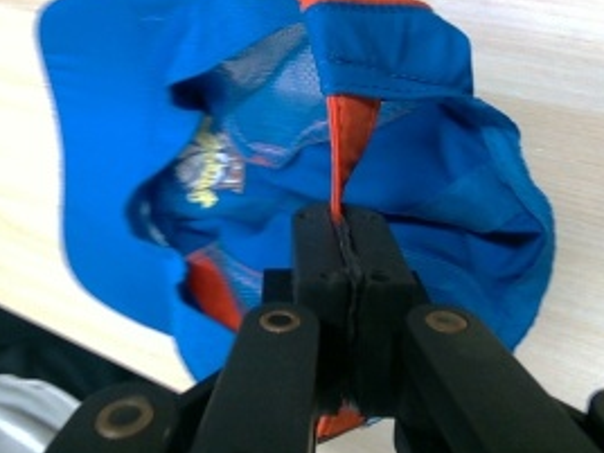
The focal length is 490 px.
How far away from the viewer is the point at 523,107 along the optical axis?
20.3cm

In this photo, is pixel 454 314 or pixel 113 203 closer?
pixel 454 314

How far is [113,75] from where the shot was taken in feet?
0.904

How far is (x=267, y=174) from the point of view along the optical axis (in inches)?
9.64

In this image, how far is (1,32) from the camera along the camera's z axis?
0.311 metres

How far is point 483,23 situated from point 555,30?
28mm

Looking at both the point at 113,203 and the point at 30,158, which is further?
the point at 30,158

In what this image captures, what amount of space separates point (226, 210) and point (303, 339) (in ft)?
0.632

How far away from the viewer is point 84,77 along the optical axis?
11.09 inches

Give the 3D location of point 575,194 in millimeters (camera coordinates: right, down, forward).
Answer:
(111, -13, 200)

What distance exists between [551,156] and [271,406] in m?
0.187

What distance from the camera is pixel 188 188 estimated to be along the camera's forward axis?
26.3 cm

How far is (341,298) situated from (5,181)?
31.9 cm

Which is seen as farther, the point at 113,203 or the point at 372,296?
the point at 113,203

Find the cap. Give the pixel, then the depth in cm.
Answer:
(309, 145), 23.3 cm

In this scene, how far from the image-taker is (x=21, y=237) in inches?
12.62

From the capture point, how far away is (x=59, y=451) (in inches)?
2.00

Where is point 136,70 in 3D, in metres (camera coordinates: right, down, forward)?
(-0.094, -0.088, 0.271)
